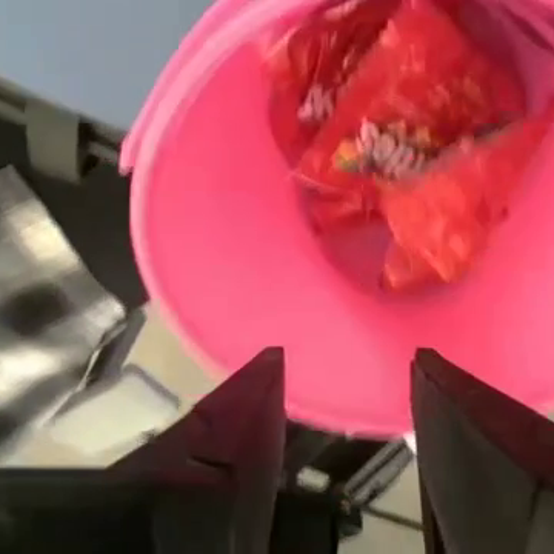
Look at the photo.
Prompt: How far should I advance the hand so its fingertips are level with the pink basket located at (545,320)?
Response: 4.3 centimeters forward.

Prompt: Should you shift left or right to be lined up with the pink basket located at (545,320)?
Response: right

